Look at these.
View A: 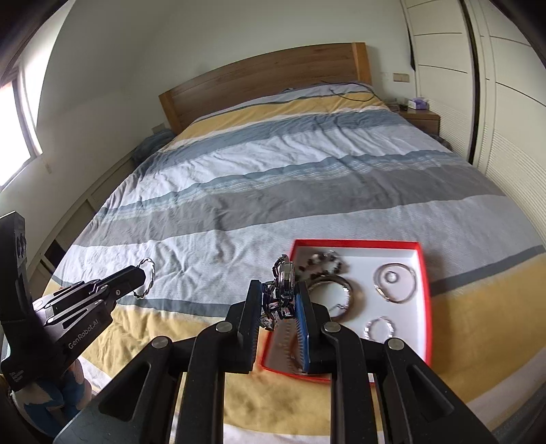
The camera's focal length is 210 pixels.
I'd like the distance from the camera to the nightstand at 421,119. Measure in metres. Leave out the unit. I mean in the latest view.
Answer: 1.174
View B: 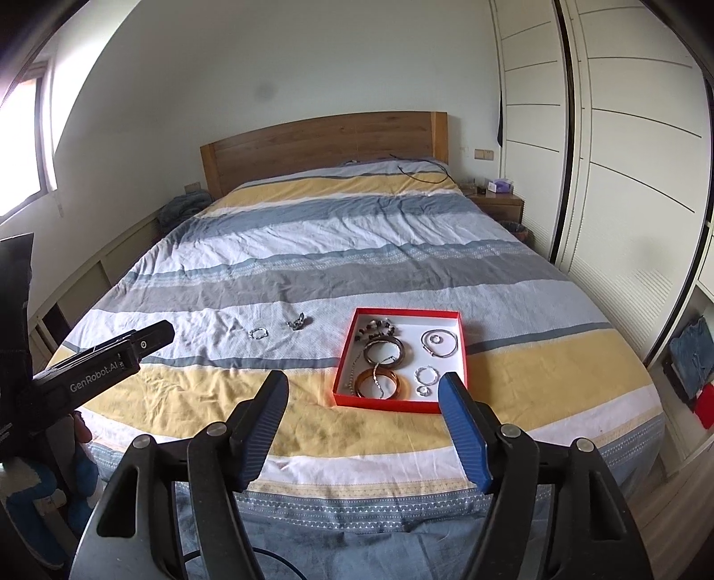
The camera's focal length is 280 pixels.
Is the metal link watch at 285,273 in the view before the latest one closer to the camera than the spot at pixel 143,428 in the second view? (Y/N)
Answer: Y
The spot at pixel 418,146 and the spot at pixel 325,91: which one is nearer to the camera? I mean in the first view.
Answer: spot at pixel 418,146
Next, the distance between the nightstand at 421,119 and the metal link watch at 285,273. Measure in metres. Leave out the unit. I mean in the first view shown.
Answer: 1.780
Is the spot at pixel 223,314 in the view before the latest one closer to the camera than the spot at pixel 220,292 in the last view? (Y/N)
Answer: Y
